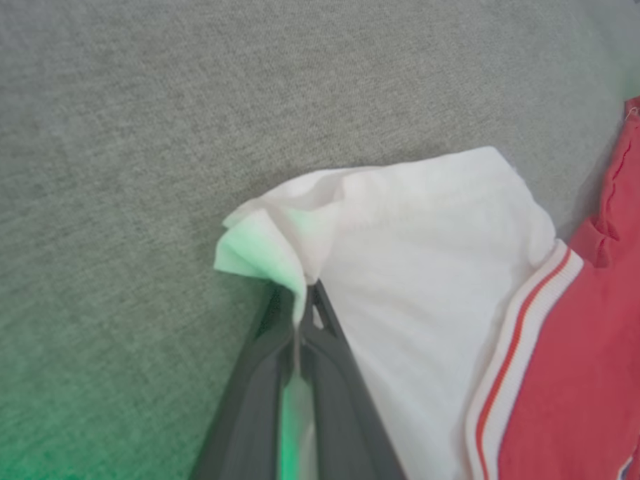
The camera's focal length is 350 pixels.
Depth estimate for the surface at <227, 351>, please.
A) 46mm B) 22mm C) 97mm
C
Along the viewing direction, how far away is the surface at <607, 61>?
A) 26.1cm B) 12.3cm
A
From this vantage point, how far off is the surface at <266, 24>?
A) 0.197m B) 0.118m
B
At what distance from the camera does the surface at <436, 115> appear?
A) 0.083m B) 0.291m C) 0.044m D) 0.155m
D
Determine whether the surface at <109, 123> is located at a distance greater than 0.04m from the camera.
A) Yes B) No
A
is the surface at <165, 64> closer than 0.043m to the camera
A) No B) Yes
A
